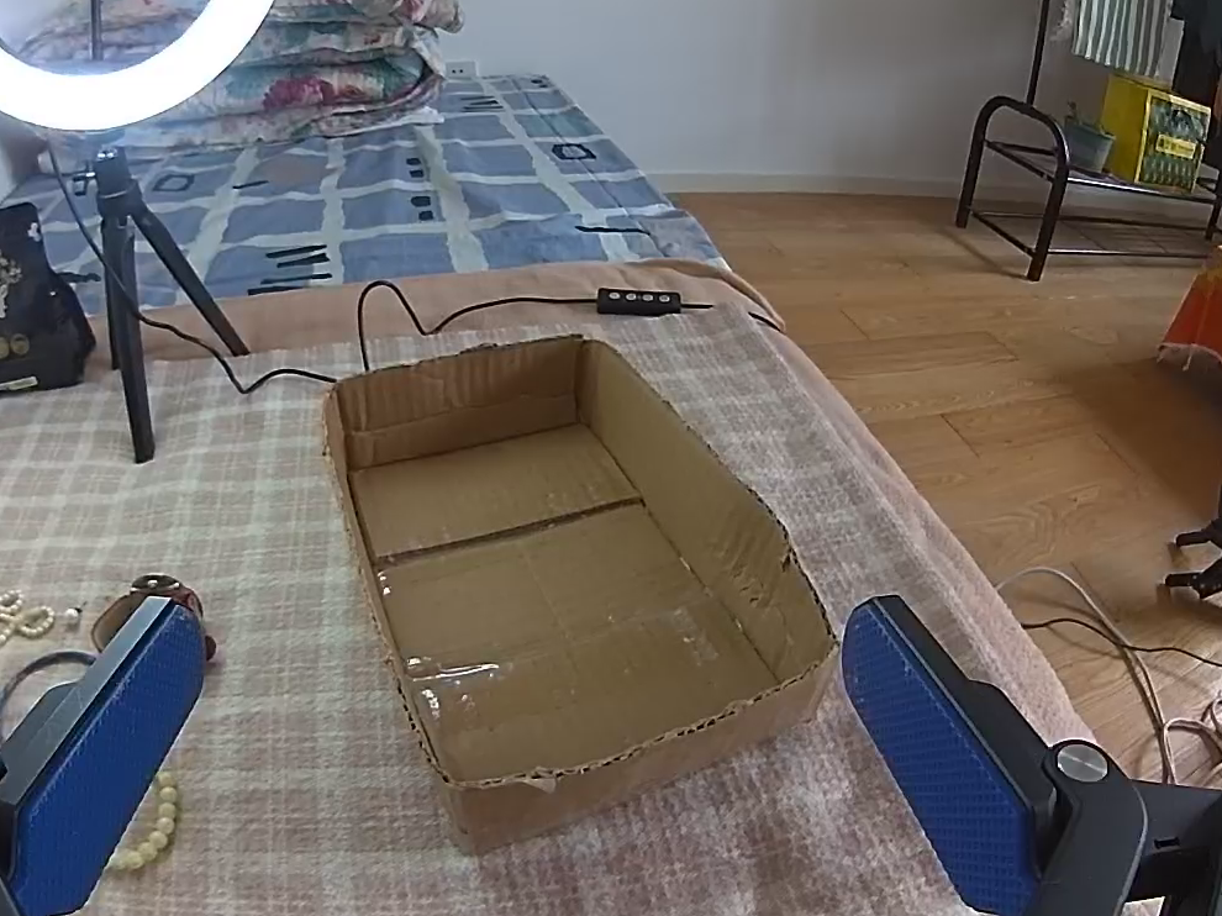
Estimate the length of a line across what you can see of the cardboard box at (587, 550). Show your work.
Real size: about 18.6 cm
Opposite edges: (380, 630), (746, 489)
Size in pixels = sqrt((746 - 380)^2 + (630 - 489)^2) = 392 px
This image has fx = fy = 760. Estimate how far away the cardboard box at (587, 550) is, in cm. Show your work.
Distance from the camera = focal length * real size / size in pixels = 760 * 18.6 / 392 = 36.1 cm
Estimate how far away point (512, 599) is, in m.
0.360
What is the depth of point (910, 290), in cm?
140.5
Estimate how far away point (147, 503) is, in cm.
41.4
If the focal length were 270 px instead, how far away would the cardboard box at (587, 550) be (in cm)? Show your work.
Distance from the camera = focal length * real size / size in pixels = 270 * 18.6 / 392 = 12.8 cm
